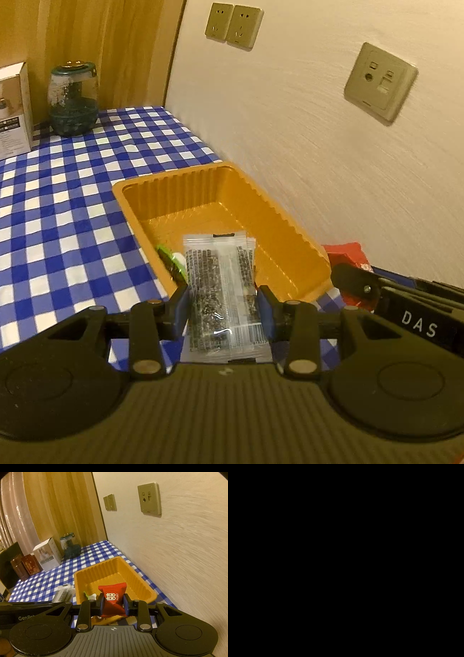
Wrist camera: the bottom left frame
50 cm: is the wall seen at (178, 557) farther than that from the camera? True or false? false
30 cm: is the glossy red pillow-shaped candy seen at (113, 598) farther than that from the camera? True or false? false
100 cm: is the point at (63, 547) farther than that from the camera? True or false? false
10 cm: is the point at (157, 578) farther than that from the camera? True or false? true
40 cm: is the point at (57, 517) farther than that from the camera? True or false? true
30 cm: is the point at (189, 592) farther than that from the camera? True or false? false
